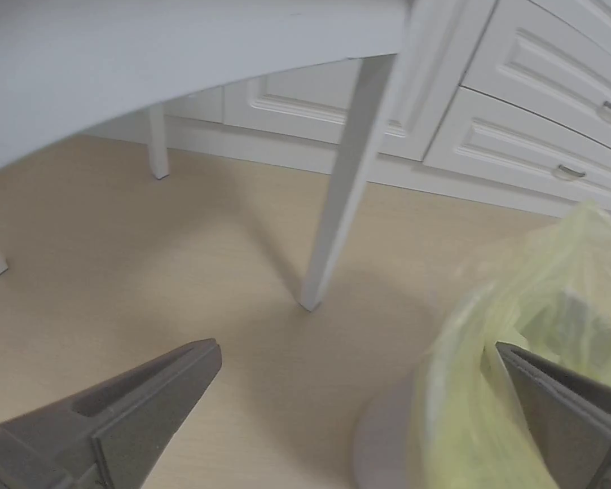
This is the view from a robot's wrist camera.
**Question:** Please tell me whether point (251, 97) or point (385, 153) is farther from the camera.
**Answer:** point (385, 153)

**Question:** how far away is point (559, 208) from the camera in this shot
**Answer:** around 24.8 in

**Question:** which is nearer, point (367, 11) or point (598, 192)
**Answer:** point (367, 11)

